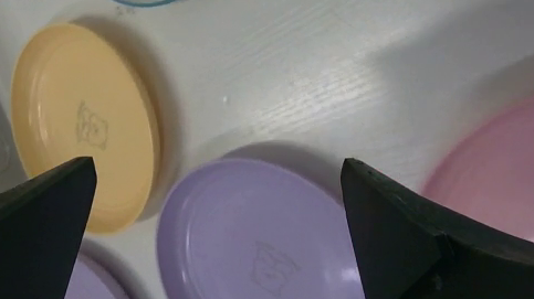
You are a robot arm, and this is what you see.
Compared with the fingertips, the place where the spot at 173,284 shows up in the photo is lower.
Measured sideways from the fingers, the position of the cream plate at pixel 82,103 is 14.1 centimetres left.
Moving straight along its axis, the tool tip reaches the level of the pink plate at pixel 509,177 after 4.4 centimetres.
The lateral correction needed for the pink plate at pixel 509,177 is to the right.
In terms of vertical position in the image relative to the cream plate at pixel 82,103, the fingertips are further down.
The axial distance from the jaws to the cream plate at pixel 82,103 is 19.4 centimetres.
